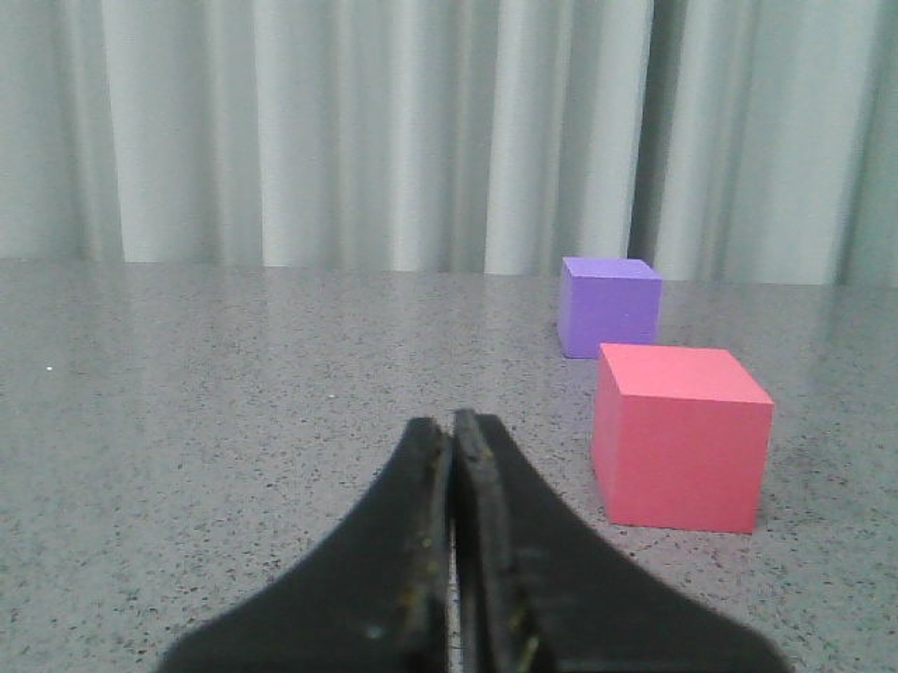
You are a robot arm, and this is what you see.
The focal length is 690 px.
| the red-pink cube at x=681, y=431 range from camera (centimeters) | 28.1 |
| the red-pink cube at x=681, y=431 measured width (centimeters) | 7.5 |
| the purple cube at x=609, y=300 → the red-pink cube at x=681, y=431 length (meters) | 0.199 |
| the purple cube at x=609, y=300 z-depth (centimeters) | 47.1 |
